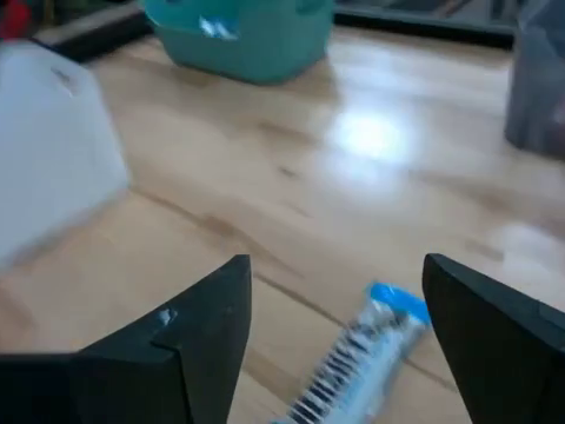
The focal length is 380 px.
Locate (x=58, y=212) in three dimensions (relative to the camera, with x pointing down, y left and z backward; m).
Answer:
(0.000, 0.145, -0.260)

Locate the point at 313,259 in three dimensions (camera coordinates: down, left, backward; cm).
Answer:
(2.7, -1.8, -22.1)

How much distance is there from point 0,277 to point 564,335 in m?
0.293

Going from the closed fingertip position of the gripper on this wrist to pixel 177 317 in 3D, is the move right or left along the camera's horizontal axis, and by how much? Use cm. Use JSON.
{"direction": "left", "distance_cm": 3.8}

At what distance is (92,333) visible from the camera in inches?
8.22

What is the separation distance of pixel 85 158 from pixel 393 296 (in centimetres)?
21.0

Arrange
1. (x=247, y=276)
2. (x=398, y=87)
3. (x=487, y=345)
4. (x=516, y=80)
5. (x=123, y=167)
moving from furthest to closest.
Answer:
(x=398, y=87)
(x=123, y=167)
(x=516, y=80)
(x=247, y=276)
(x=487, y=345)

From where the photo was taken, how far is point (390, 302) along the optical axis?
0.598 feet

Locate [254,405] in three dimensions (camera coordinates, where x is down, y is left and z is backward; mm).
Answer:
(84, 12, -168)

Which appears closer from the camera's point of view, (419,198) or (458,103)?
(419,198)

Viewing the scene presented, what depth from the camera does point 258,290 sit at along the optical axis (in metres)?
0.212

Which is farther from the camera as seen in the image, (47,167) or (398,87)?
(398,87)

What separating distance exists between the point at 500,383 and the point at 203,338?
0.057m

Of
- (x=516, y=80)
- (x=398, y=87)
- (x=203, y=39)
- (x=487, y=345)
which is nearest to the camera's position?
(x=487, y=345)

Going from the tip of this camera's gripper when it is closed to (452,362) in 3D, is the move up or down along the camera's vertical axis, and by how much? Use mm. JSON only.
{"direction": "down", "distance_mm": 18}

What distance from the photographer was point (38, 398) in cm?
3.6

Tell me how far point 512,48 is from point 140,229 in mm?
397

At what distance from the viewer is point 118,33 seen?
536mm

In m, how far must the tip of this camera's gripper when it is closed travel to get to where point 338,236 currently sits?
0.125

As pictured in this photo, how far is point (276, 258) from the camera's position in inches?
8.92

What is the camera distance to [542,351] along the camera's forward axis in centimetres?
6.0

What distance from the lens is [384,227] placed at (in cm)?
23.1

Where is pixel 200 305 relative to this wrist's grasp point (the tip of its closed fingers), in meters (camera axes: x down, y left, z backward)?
(0.000, 0.034, 0.033)

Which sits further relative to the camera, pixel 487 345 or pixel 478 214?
pixel 478 214

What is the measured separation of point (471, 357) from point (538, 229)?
0.171 m

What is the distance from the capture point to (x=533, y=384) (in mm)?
62

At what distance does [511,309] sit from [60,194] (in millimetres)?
264
